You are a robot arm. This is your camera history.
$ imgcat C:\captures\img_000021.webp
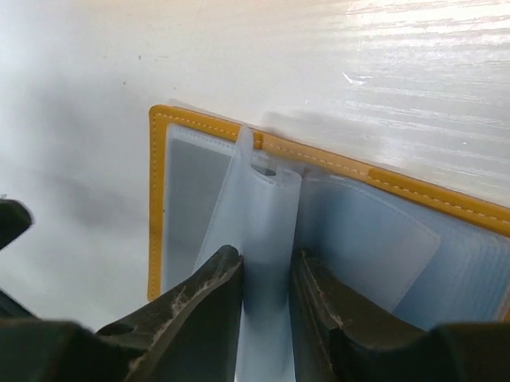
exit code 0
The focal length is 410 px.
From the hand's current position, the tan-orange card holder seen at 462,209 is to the right.
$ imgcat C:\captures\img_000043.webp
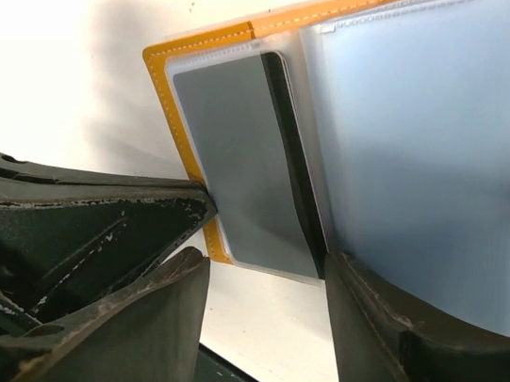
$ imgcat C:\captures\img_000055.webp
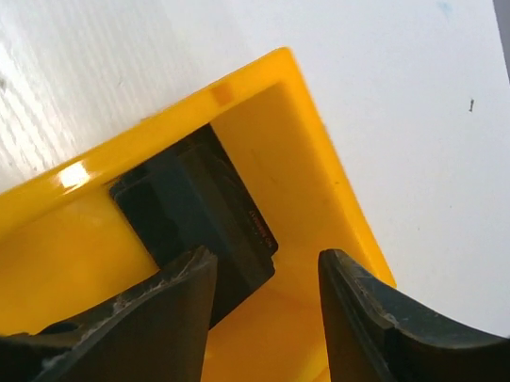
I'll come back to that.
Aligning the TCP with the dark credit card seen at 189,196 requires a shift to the left.
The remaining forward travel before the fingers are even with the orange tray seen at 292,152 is 1.7 in.
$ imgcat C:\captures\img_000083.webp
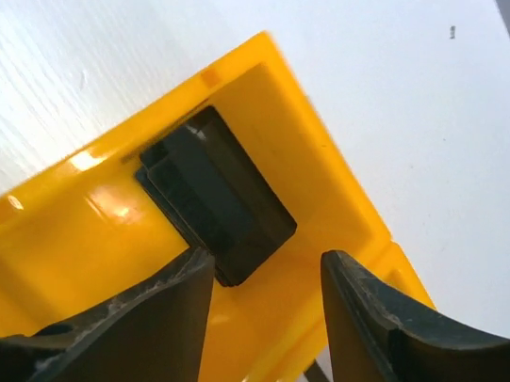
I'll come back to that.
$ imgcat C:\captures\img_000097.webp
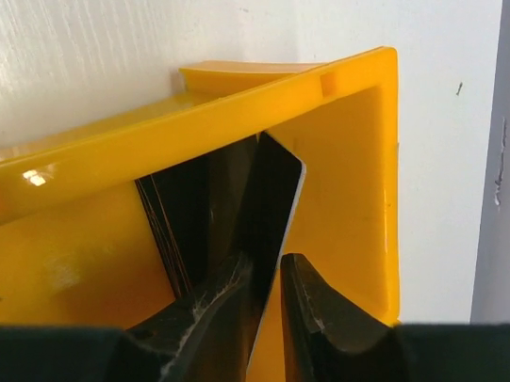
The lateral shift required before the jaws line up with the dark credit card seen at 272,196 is 0.1 in to the right.
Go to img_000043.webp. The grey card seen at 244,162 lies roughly 1.5 in from the fingertips.
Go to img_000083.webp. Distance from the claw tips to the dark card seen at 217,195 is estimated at 3.7 in.
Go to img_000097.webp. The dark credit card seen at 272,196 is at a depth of 5.2 in.
